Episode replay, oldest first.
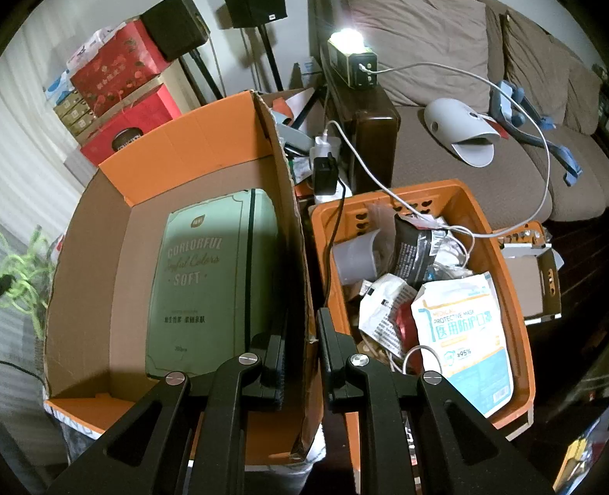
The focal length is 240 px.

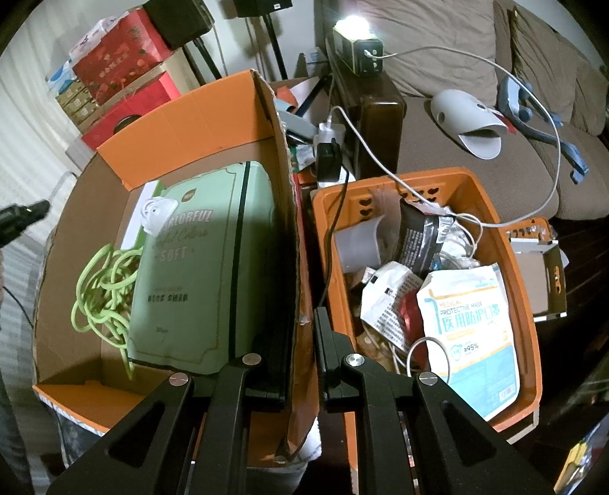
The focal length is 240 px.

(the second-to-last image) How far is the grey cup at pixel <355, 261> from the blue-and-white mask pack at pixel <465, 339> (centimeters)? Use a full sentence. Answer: The distance of the grey cup at pixel <355, 261> from the blue-and-white mask pack at pixel <465, 339> is about 16.2 centimetres.
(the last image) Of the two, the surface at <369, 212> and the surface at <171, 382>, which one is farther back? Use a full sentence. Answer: When the surface at <369, 212> and the surface at <171, 382> are compared by camera distance, the farther is the surface at <369, 212>.
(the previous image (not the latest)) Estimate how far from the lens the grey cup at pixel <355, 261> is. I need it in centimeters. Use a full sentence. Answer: The grey cup at pixel <355, 261> appears at a camera distance of 28.3 centimetres.
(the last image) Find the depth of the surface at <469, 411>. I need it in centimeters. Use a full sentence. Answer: The surface at <469, 411> lies at roughly 4.5 centimetres from the camera.
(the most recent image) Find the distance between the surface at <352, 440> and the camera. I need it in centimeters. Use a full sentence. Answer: From the lens, the surface at <352, 440> is about 16.1 centimetres away.
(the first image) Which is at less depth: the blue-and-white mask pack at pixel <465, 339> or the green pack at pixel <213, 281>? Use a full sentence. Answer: Of the blue-and-white mask pack at pixel <465, 339> and the green pack at pixel <213, 281>, the lower depth value goes to the green pack.
